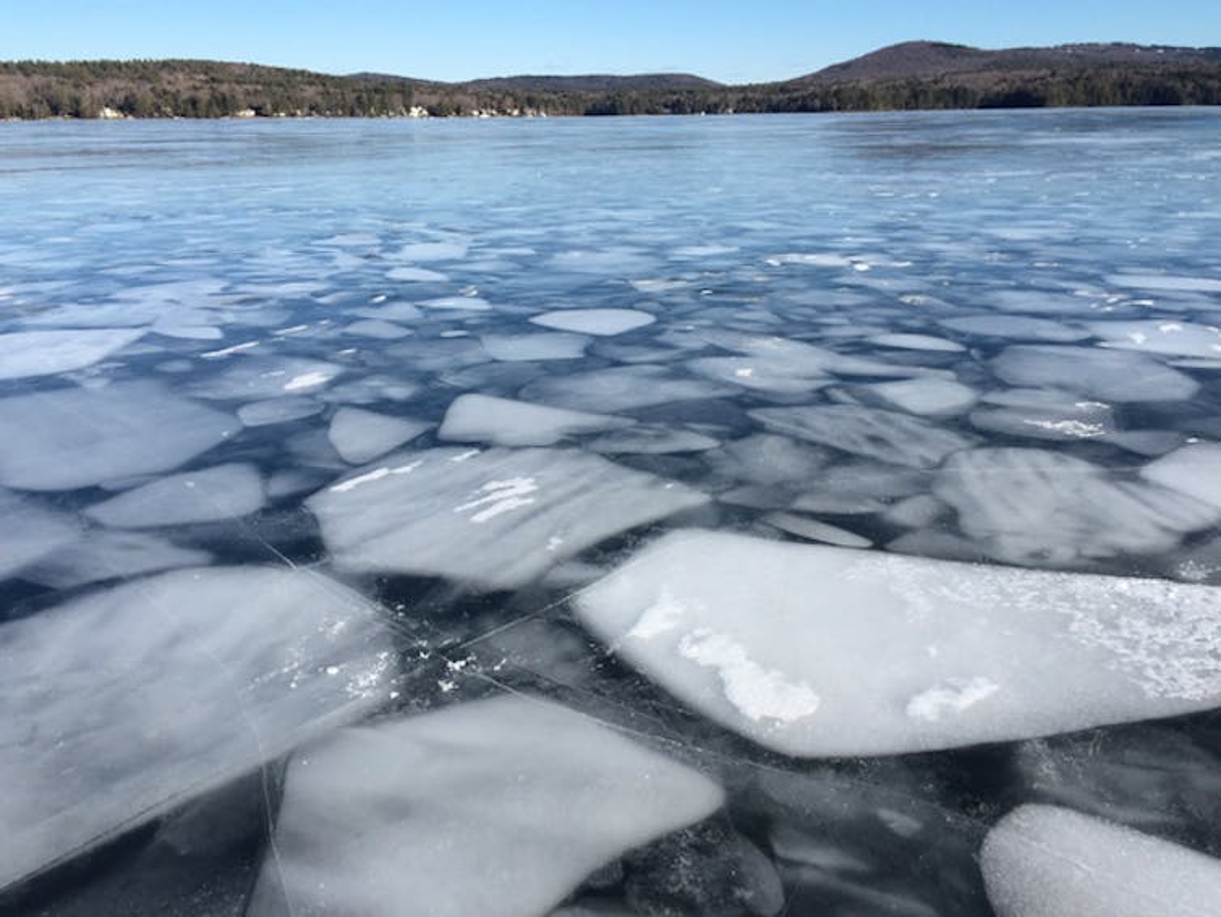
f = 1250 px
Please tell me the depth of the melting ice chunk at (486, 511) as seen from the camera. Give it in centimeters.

The melting ice chunk at (486, 511) lies at roughly 483.9 cm from the camera.

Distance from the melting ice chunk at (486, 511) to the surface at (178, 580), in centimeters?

The estimated distance from the melting ice chunk at (486, 511) to the surface at (178, 580) is 115.7 cm.

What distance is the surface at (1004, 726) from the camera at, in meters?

From where the picture was taken, the surface at (1004, 726) is about 3.544 m away.

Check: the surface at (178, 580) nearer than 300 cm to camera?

Nope

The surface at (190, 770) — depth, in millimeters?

The z-distance from the camera to the surface at (190, 770) is 3477 mm.

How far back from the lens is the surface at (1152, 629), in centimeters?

Looking through the camera, the surface at (1152, 629) is about 391.0 cm away.

